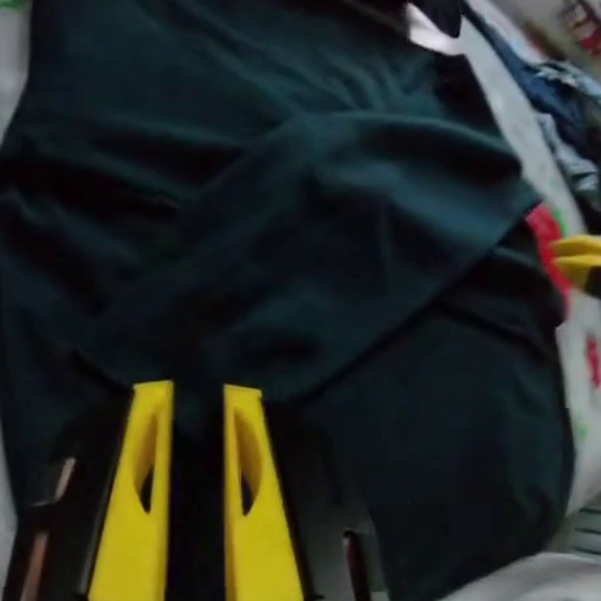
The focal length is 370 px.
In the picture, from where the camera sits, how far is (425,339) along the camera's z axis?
0.29 m

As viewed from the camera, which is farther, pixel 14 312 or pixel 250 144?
pixel 250 144

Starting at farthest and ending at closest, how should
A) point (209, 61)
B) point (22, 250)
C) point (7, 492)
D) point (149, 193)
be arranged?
point (209, 61) > point (149, 193) > point (22, 250) > point (7, 492)

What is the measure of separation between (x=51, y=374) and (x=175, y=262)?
94 mm

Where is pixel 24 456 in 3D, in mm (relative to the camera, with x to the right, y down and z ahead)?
(-127, 69, 126)

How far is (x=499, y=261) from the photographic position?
352 millimetres

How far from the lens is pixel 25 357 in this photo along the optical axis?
144mm

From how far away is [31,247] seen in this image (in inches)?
6.43

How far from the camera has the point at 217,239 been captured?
22.5 centimetres

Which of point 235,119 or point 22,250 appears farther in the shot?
point 235,119

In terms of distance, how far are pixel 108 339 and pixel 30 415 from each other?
0.185 ft

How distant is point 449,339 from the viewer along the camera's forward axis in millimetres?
302

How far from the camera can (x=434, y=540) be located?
0.776ft

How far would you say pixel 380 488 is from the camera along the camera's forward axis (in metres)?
0.23

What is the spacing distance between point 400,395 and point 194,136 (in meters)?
0.22

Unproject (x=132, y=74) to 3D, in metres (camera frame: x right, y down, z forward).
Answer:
(-0.105, -0.167, 0.223)

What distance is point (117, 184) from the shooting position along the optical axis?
0.19 meters

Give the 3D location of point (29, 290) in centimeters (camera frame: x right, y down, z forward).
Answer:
(-13.8, -1.2, 15.7)

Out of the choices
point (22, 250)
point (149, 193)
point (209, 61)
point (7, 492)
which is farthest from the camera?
point (209, 61)

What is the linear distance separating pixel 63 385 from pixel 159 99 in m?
0.20

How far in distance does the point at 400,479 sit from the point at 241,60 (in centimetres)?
34.7

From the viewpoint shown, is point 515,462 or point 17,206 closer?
point 17,206

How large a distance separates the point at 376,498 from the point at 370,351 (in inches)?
3.88
